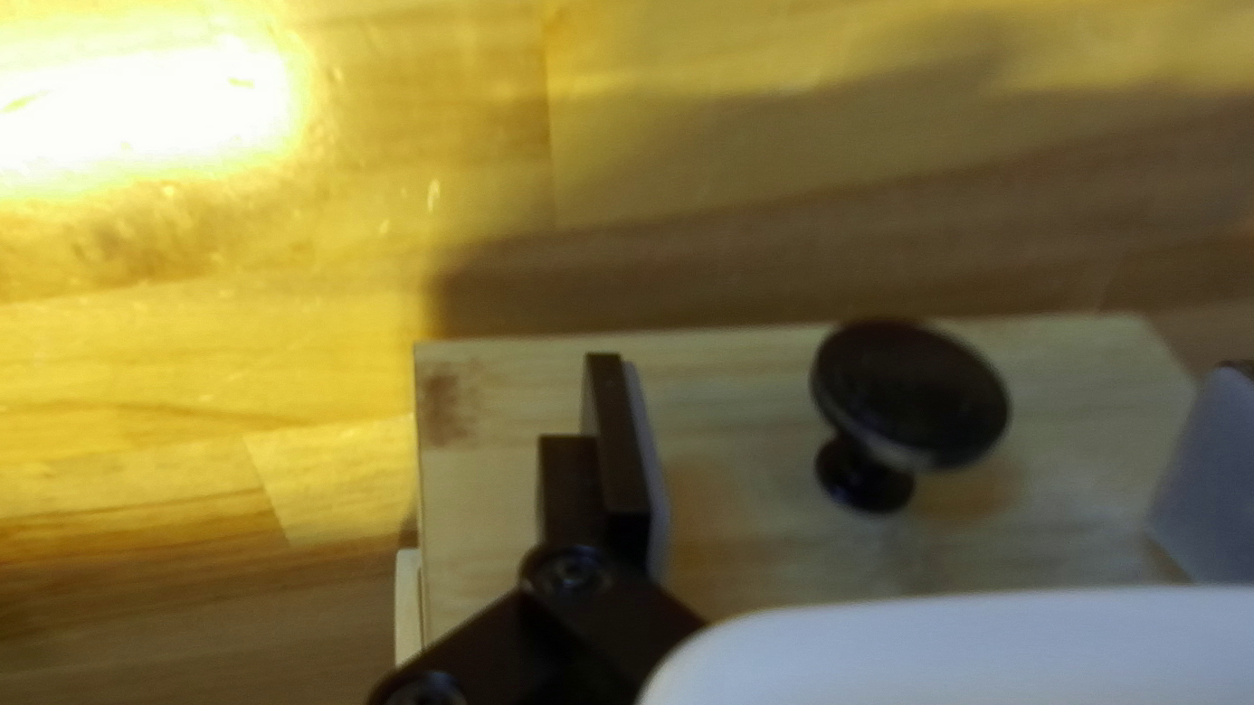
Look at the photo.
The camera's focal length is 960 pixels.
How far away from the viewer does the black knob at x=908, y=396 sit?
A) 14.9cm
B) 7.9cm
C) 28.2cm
A) 14.9cm
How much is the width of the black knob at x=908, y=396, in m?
0.028m
